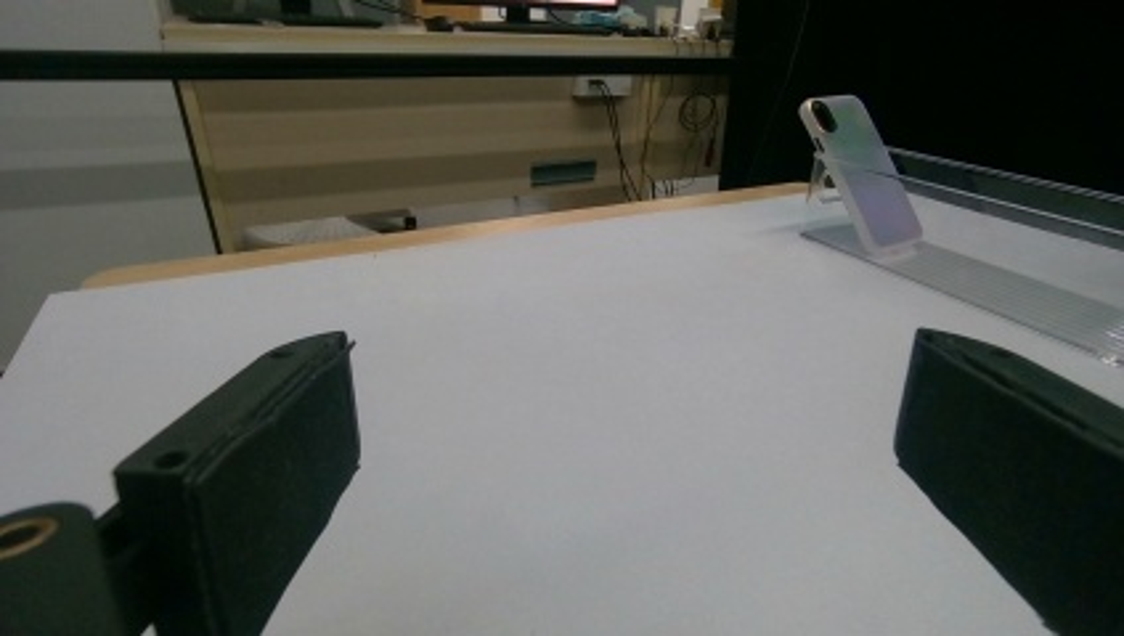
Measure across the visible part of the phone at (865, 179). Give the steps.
Physical size ≈ 14.9 cm
Endpoints: (825, 97), (901, 252)
Apparent size = sqrt((901 - 825)^2 + (252 - 97)^2) = 173 px
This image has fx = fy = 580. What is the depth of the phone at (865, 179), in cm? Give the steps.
Distance from the camera = focal length * physical size / apparent size = 580 * 14.9 / 173 = 50.0 cm
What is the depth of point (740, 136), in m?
1.55
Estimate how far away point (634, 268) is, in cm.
43.4
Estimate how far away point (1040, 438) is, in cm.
6.9
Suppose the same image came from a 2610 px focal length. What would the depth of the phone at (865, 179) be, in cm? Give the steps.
Distance from the camera = focal length * physical size / apparent size = 2610 * 14.9 / 173 = 224.8 cm
